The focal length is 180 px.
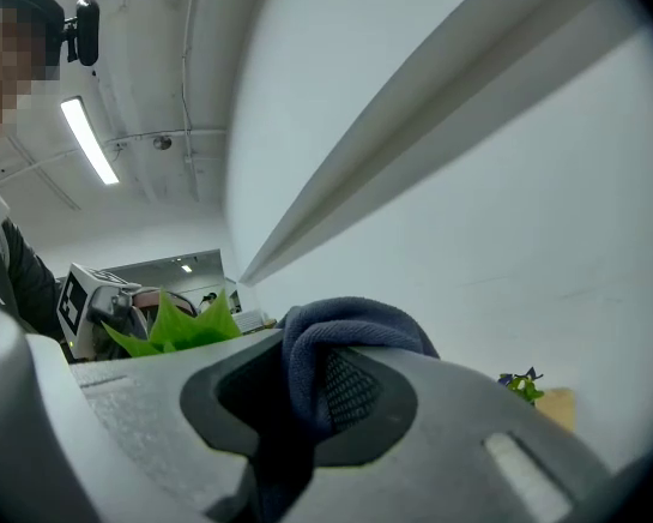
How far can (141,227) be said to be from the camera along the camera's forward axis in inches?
79.94

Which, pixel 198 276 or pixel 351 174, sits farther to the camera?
pixel 198 276

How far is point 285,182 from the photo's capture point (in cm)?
64.8

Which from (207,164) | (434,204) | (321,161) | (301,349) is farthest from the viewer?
(207,164)

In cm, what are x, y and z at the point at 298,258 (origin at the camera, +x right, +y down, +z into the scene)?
(-16.2, -1.7, 105.5)

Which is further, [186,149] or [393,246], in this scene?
[186,149]

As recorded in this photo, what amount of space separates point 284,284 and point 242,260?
2.516ft

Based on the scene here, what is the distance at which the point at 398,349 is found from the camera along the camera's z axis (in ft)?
0.266

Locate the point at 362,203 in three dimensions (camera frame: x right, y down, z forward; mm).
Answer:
(122, -191, 580)

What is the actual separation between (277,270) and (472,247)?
1297mm

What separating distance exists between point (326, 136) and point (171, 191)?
3291 mm

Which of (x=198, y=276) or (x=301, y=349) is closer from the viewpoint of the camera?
(x=301, y=349)

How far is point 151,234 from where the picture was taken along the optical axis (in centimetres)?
210.2

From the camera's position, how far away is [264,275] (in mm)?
1801

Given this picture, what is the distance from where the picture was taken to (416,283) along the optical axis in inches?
19.57

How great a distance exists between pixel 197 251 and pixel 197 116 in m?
1.953

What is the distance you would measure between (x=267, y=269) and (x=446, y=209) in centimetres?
152.8

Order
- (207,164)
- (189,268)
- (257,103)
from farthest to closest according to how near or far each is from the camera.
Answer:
(189,268), (207,164), (257,103)

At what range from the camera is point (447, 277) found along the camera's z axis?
420 millimetres

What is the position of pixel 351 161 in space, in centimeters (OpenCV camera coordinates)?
(8.0, -29.6, 49.2)

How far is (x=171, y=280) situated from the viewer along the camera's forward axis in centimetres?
425.6

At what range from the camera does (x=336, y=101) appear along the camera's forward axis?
13.68 inches

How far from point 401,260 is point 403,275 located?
43mm
